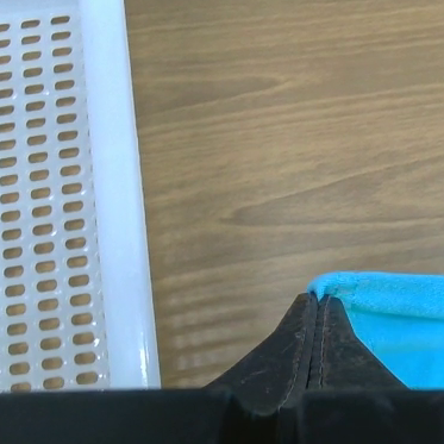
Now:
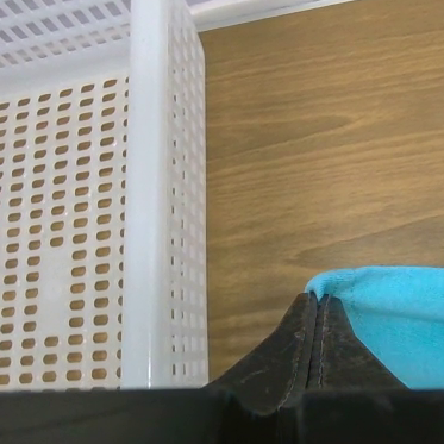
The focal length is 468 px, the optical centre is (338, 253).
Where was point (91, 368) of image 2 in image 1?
[3, 344]
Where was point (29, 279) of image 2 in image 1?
out of view
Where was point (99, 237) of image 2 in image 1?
[1, 201]
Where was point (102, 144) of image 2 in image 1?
out of view
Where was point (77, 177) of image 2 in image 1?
out of view
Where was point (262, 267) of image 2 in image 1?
[196, 226]
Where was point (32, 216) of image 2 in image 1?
out of view
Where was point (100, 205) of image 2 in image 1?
[0, 165]
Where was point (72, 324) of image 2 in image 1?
out of view
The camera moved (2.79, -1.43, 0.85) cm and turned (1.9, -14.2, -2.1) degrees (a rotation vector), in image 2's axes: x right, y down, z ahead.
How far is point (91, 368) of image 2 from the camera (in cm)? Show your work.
Match in image 1: (3, 344)
Lens distortion: too large to triangulate
Depth by eye ≈ 24.7 cm
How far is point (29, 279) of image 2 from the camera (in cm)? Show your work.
Match in image 1: out of view, so can't triangulate
Depth by eye ≈ 26.9 cm
